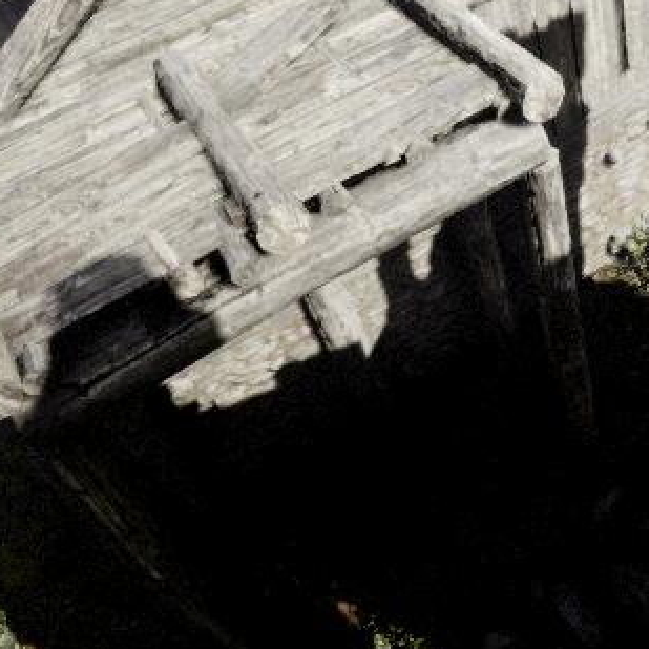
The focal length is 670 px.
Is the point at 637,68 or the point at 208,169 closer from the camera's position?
the point at 208,169

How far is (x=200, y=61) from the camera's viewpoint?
238 inches

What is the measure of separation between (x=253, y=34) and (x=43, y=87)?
6.01 ft

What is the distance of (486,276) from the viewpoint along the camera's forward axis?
869 centimetres

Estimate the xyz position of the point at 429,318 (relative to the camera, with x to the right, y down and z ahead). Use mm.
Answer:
(1483, -112, 9191)

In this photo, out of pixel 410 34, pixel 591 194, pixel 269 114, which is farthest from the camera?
pixel 591 194

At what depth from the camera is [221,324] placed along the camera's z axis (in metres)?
5.09

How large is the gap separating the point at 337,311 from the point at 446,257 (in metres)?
1.66

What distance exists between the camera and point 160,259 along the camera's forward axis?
4998 millimetres

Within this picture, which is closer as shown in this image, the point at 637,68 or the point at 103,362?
the point at 103,362

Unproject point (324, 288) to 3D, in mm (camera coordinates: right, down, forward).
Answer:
(37, -434, 7722)

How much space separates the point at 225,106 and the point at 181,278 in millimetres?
1602

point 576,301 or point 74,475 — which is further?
point 576,301

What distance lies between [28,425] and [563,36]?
21.9 feet

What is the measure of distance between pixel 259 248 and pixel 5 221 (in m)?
2.05

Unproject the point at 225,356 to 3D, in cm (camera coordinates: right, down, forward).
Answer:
(-111, 33, 825)

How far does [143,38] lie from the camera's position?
592 centimetres

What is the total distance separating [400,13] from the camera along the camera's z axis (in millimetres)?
5932

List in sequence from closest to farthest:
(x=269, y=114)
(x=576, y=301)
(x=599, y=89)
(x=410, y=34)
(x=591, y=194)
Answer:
1. (x=269, y=114)
2. (x=410, y=34)
3. (x=576, y=301)
4. (x=599, y=89)
5. (x=591, y=194)

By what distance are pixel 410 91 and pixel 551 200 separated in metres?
1.58

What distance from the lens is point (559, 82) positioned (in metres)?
4.94

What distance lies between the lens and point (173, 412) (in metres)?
8.52

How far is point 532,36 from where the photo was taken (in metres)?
7.19
